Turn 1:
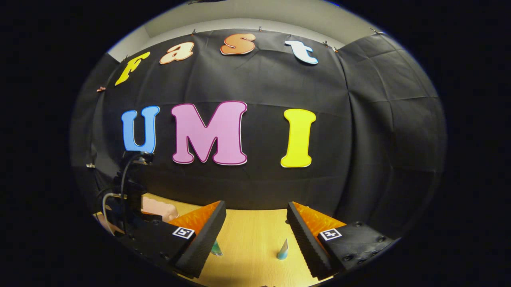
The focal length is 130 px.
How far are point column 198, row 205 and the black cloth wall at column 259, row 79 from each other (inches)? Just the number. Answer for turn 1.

32.8

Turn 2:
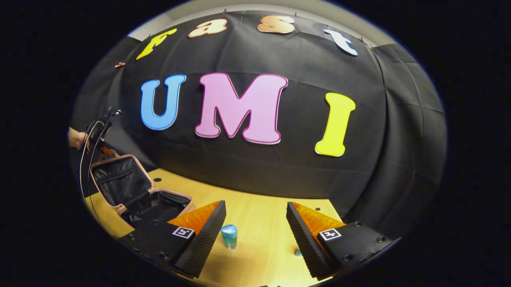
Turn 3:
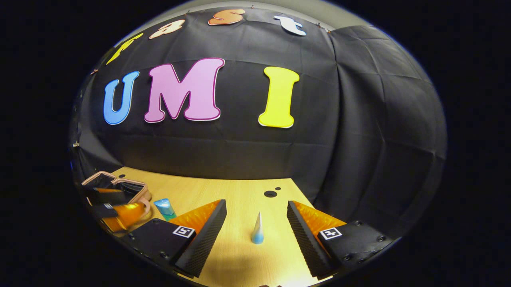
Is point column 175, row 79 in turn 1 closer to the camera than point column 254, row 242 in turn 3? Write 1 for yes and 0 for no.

0

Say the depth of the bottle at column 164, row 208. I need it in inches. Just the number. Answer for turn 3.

7.9

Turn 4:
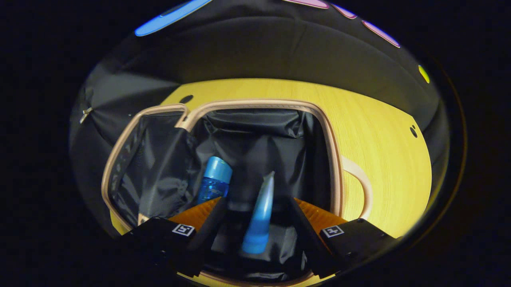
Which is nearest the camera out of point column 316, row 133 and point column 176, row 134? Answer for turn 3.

point column 176, row 134

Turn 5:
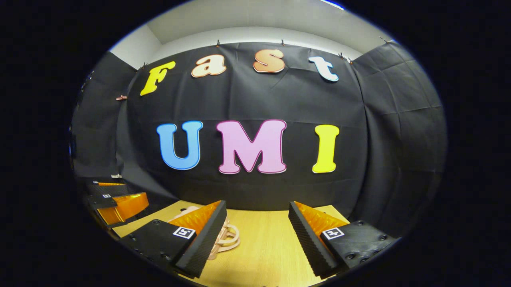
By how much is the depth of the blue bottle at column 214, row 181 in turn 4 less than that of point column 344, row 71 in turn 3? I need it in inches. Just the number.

13.6

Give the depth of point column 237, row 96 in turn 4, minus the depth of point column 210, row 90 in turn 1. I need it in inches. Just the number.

-7.6

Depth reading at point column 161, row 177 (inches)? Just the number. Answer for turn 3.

20.6

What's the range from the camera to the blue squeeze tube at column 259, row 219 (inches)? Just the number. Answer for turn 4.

4.4

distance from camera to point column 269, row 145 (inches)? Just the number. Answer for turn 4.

8.7

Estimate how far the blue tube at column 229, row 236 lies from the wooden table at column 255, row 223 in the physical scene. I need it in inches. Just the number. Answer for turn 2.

8.7

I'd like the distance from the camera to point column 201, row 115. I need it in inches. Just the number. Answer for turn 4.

8.0

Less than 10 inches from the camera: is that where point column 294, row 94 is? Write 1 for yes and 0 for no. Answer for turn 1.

0

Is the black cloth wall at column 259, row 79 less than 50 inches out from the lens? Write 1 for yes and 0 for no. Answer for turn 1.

1

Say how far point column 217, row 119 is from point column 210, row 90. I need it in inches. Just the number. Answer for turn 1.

6.6

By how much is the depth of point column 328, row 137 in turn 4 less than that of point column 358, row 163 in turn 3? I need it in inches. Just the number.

14.6

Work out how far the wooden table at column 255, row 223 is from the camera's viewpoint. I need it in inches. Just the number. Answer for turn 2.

16.7

